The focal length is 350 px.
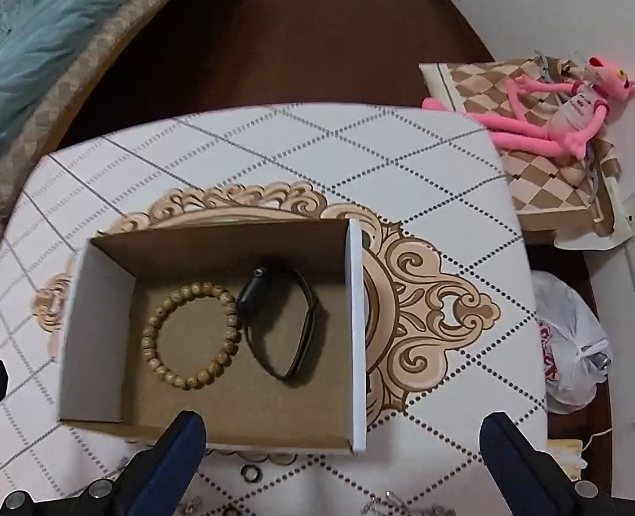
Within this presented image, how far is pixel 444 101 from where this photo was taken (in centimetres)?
65.9

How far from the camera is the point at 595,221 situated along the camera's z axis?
52.0 centimetres

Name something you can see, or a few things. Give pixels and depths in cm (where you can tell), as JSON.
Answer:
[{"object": "open cardboard box", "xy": [97, 329], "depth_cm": 19.9}, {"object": "white plastic bag", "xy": [569, 352], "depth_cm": 44.7}, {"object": "pink plush toy", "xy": [584, 110], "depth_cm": 48.0}, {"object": "black wristband", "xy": [283, 324], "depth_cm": 23.1}, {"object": "wooden bead bracelet", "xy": [190, 336]}]

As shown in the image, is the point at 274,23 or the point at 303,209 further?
the point at 274,23

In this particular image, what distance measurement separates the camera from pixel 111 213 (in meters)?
0.29

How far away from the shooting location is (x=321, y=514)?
17.6 centimetres

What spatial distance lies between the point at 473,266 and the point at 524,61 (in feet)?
2.46

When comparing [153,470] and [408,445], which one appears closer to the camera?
[153,470]

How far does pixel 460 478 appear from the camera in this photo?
179 millimetres

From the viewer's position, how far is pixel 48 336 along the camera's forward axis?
0.798ft

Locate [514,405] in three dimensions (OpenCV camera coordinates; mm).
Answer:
(137, 98, 197)

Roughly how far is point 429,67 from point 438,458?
82.3cm

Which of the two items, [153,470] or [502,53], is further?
[502,53]

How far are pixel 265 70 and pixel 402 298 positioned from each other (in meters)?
1.15

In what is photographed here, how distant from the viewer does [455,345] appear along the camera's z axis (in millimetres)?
220

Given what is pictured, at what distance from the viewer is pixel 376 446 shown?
195mm

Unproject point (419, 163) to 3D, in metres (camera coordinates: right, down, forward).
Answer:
(0.088, -0.086, 0.292)

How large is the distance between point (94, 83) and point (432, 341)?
885 millimetres
